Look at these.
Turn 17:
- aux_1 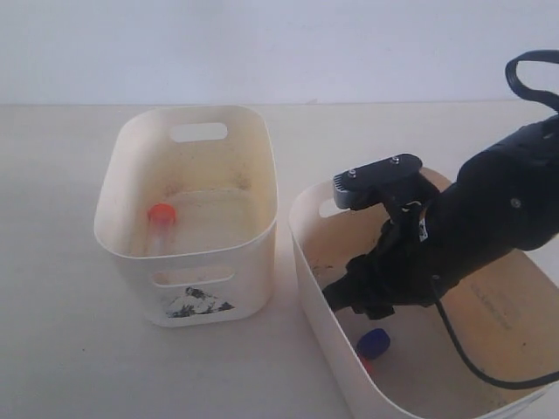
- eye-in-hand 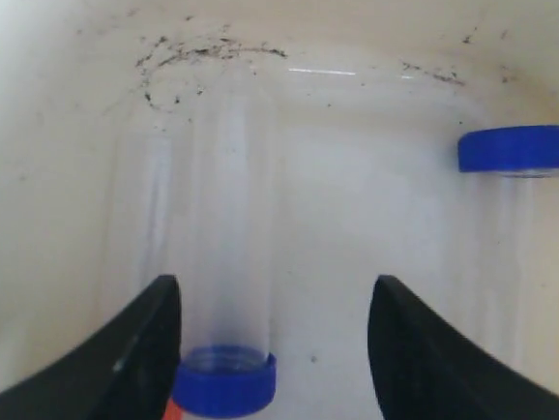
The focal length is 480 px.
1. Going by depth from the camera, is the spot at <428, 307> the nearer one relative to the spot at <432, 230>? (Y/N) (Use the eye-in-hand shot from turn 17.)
Y.
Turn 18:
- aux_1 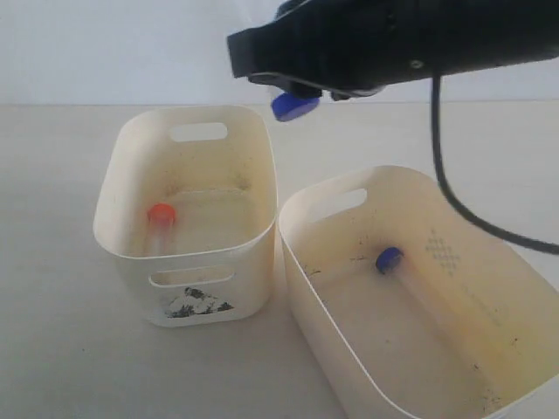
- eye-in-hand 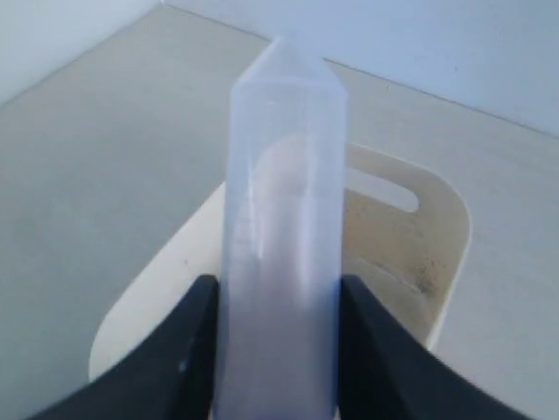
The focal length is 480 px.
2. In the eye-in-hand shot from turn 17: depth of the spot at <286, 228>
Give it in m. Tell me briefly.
0.180 m.
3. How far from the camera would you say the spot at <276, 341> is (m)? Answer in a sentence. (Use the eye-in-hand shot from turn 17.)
I'd say 0.181 m.
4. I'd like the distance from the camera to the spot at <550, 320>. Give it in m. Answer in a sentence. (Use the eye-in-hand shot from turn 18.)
The camera is 0.391 m from the spot at <550, 320>.
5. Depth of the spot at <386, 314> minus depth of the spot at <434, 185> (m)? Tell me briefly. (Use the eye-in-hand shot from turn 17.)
Just about -0.072 m.
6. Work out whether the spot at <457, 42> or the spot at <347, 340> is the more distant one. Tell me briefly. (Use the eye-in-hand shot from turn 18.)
Farther: the spot at <457, 42>
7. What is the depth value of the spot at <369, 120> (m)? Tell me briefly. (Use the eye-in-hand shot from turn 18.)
Approximately 0.567 m.
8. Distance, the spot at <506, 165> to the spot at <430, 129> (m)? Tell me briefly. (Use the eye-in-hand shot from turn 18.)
Approximately 0.090 m.
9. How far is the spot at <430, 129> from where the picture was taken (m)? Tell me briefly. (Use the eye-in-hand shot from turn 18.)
About 0.538 m from the camera.
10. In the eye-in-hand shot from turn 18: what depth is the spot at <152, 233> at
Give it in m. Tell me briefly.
Maybe 0.505 m.
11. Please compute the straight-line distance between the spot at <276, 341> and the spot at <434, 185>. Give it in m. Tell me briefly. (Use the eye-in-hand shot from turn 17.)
Around 0.083 m.
